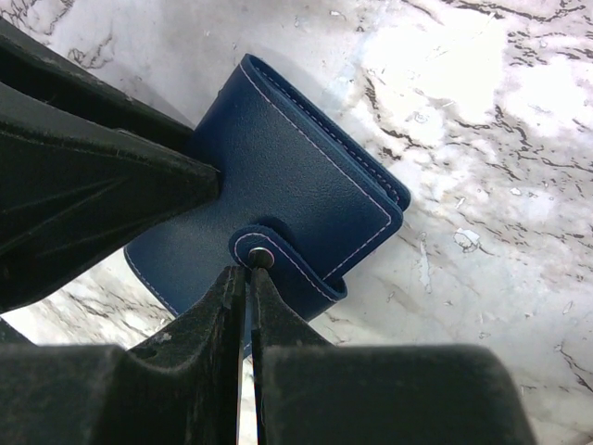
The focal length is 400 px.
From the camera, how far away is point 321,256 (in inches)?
5.51

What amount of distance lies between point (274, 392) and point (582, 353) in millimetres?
150

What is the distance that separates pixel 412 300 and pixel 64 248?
12.4 cm

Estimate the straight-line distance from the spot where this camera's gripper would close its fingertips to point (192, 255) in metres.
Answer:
0.028

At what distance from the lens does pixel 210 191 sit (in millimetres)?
141

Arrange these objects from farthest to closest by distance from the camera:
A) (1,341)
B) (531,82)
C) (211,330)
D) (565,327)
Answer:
(1,341)
(565,327)
(531,82)
(211,330)

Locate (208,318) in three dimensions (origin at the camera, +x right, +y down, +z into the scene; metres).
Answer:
(-0.021, 0.022, 0.093)

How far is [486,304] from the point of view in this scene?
14.7cm

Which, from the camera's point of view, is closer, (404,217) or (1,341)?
(404,217)

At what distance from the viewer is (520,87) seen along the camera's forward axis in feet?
0.399

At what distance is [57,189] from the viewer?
10.5 centimetres

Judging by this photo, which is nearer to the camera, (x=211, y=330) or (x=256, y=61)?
(x=211, y=330)

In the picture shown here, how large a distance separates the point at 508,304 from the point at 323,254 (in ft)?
0.216

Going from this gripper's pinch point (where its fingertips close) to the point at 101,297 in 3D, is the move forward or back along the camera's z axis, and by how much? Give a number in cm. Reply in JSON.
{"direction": "forward", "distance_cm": 7.0}

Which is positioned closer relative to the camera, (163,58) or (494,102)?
(494,102)

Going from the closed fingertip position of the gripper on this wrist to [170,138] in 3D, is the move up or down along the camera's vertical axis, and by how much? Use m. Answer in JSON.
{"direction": "up", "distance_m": 0.051}

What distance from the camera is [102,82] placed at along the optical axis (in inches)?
5.05

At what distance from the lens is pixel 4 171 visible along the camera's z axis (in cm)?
9.3

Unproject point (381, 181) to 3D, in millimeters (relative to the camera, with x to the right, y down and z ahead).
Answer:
(27, -13, 134)

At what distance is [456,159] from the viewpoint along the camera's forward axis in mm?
134

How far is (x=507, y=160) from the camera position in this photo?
12.9 cm

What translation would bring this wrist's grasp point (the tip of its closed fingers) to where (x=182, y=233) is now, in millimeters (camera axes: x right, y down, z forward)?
(-28, -15, 10)

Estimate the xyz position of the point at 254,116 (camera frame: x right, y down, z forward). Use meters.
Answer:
(-0.014, -0.036, 0.134)

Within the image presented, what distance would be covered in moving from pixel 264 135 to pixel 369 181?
38 millimetres

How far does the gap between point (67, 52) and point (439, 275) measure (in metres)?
0.181

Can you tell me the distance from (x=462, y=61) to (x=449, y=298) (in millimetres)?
80

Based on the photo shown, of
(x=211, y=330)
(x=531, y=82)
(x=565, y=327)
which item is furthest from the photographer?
(x=565, y=327)
